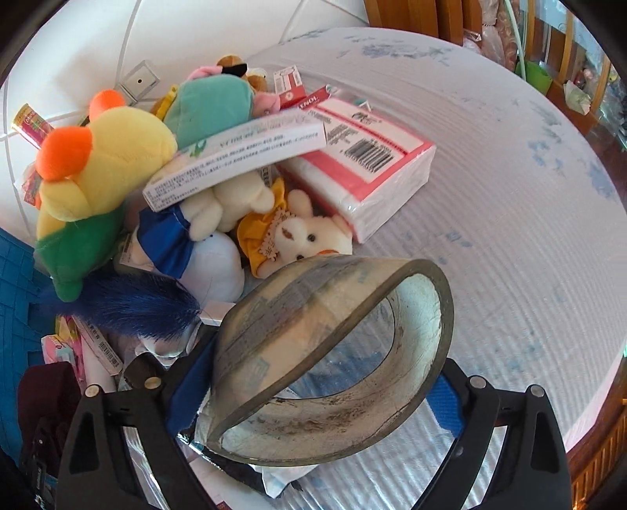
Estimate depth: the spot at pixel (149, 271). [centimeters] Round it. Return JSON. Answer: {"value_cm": 16}
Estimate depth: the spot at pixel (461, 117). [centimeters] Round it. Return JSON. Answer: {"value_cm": 20}
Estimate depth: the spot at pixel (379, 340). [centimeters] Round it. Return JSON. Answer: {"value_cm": 16}
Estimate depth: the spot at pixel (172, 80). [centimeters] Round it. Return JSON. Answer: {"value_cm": 41}
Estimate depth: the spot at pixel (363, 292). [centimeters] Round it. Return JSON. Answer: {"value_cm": 7}
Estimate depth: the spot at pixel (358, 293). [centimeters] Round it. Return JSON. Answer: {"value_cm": 7}
